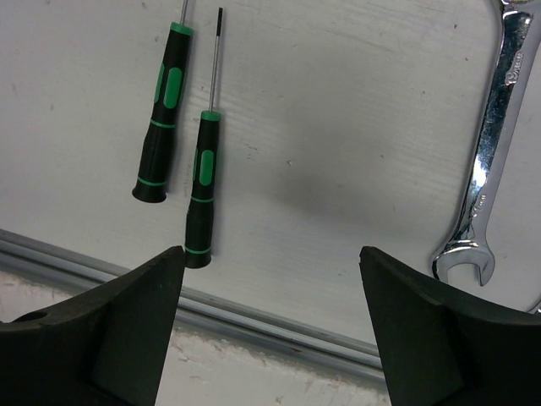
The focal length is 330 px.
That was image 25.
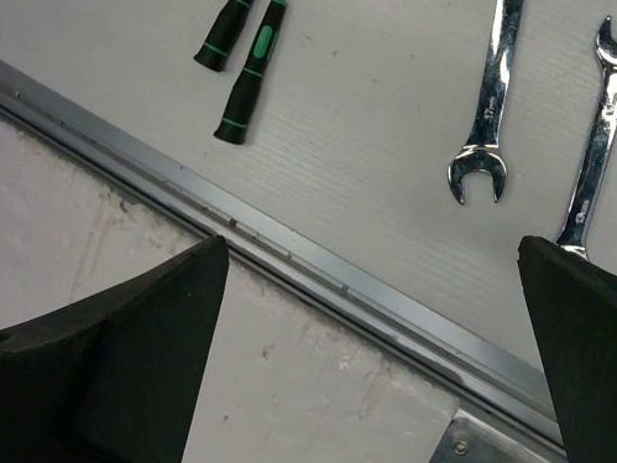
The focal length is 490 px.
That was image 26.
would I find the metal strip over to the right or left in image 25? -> left
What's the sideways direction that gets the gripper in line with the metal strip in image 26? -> right
